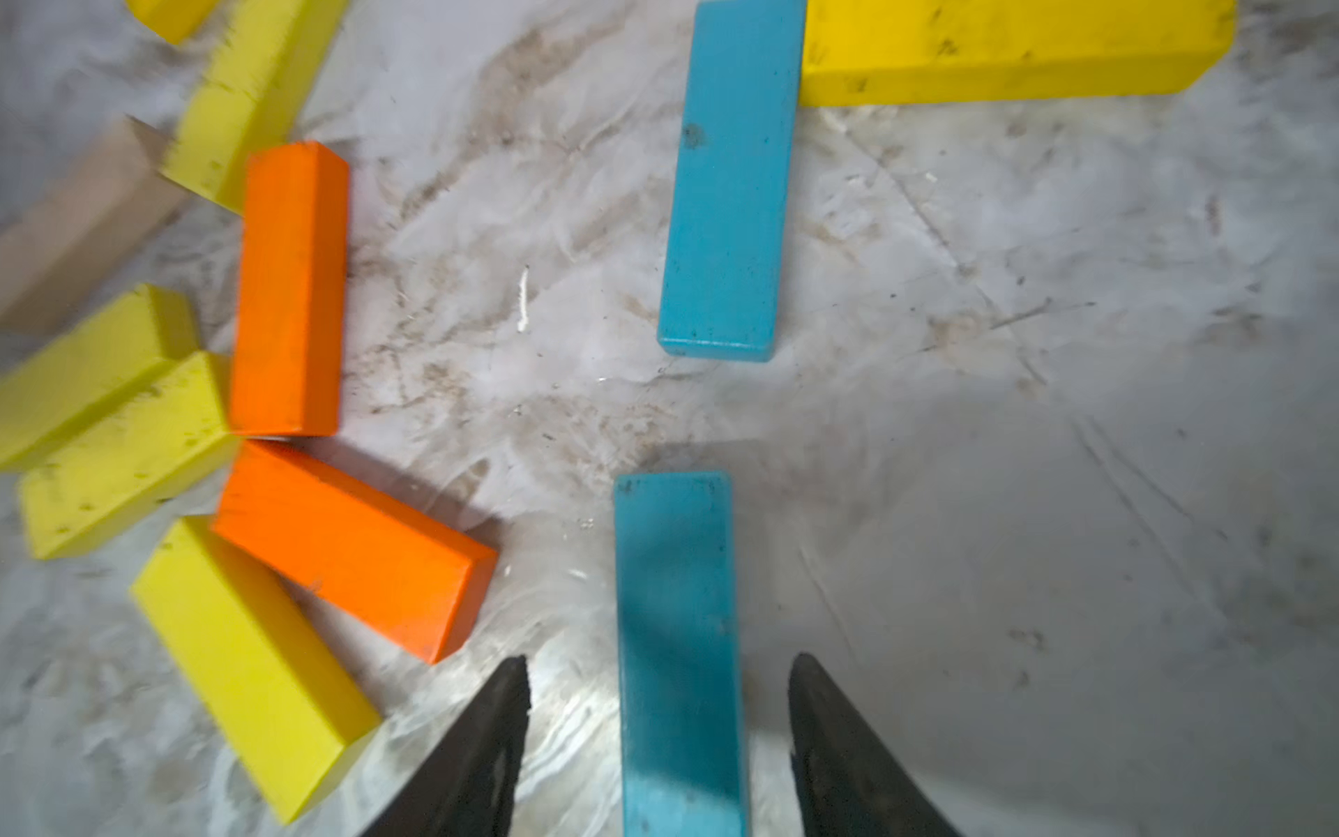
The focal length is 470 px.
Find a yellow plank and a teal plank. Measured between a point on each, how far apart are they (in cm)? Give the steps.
Yellow plank: at (999, 50), depth ≈ 11.0 cm
Teal plank: at (678, 580), depth ≈ 11.3 cm
Difference in the image plane ≈ 13.9 cm
Depth difference = 11.3 - 11.0 = 0.3 cm
Total distance = √(difference in the image plane² + depth difference²) = √(13.9² + 0.3²) = 13.9 cm
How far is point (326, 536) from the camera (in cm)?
13.7
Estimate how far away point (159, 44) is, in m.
0.194
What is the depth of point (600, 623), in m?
0.132
